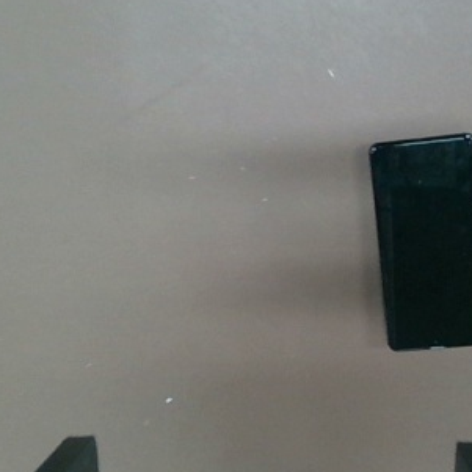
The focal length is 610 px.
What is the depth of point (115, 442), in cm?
49.8
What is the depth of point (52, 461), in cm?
13.4
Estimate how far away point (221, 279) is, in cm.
45.5
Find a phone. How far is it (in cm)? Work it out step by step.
Pixel: (421, 176)
Edges: (420, 138), (436, 346)
Size in the image = √((436 − 420)² + (346 − 138)²) = 209 px
Real size ≈ 15.6 cm
Distance = focal length × real size / size in the image = 610 × 15.6 / 209 = 45.5 cm
